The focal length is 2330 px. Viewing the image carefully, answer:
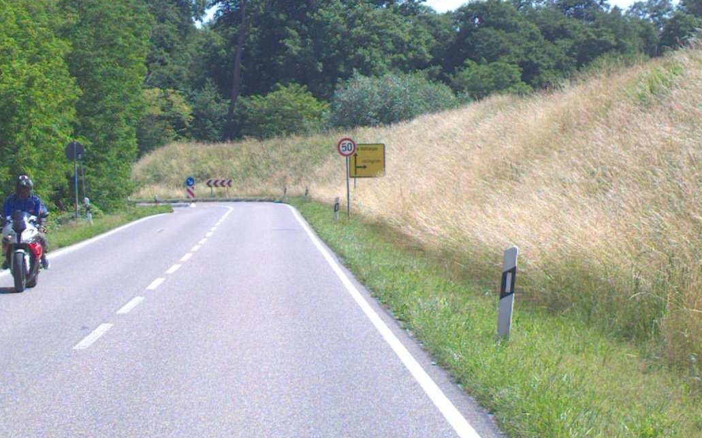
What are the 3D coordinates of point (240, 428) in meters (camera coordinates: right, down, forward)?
(-0.68, 1.28, 14.38)

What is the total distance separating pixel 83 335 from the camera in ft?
74.3

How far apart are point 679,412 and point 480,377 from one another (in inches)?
136

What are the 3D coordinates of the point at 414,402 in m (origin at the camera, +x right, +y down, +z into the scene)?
(0.44, 1.26, 16.13)

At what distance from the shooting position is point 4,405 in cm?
1566

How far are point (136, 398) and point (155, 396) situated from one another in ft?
0.68

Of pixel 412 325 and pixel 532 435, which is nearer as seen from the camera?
pixel 532 435

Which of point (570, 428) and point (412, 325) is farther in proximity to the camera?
point (412, 325)

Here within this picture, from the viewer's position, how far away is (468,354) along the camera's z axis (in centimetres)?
1959

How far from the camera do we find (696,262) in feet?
72.5

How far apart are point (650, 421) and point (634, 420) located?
19 centimetres

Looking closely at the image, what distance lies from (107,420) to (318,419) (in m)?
1.36

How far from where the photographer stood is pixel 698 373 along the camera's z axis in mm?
17824

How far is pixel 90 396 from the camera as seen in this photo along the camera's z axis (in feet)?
53.4

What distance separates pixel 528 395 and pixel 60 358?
18.8ft

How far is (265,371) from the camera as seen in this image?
60.9 feet

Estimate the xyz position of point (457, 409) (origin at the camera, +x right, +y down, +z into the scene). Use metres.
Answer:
(0.72, 1.28, 15.83)

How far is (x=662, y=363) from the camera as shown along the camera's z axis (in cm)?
1862

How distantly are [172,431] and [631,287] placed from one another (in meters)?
11.0

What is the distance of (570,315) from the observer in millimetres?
24090
